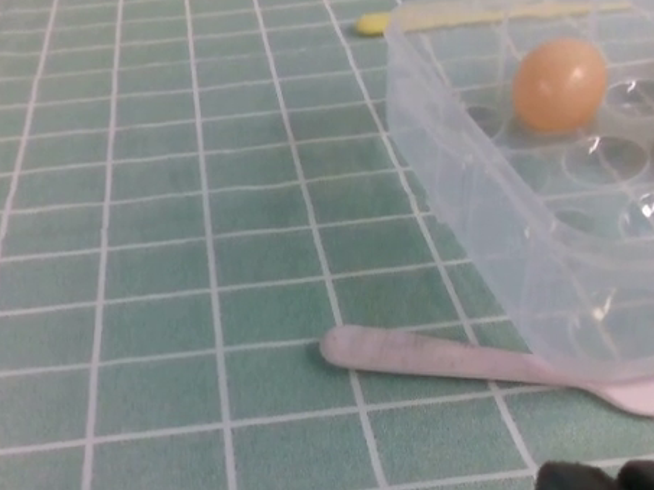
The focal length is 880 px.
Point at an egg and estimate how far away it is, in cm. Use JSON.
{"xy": [560, 81], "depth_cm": 41.8}
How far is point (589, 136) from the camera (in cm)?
41.4
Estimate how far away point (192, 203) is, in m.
0.41
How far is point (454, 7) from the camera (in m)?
0.45
